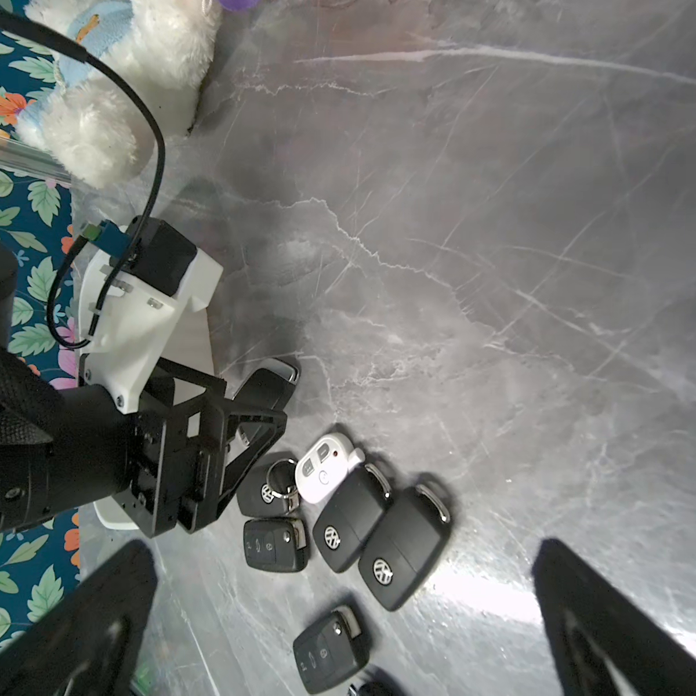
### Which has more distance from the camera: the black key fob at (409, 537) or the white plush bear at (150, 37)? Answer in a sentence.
The more distant is the white plush bear.

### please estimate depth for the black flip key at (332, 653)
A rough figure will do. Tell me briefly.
Approximately 241 millimeters.

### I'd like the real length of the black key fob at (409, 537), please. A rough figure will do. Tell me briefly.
Roughly 65 millimeters at its longest.

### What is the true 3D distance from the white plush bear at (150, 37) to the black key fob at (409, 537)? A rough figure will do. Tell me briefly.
Looks like 364 millimeters.

